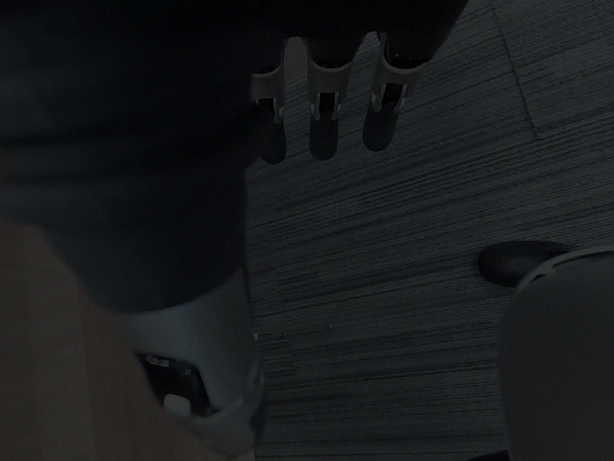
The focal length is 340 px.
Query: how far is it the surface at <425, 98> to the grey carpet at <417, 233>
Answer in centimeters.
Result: Approximately 23 centimetres
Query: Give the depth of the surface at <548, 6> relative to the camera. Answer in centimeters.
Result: Approximately 55 centimetres
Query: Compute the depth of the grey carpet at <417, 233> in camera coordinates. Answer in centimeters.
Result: Approximately 59 centimetres
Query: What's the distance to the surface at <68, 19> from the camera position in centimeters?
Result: Approximately 4 centimetres
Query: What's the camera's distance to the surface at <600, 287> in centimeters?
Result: Approximately 15 centimetres
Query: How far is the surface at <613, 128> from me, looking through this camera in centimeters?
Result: Approximately 51 centimetres
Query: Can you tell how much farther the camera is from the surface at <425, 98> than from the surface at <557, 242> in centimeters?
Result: Approximately 8 centimetres
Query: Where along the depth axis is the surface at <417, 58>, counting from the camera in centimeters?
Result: Approximately 13 centimetres
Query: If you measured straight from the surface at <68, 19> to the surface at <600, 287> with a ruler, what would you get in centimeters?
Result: Approximately 19 centimetres
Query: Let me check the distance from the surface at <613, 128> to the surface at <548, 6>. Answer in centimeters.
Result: Approximately 21 centimetres
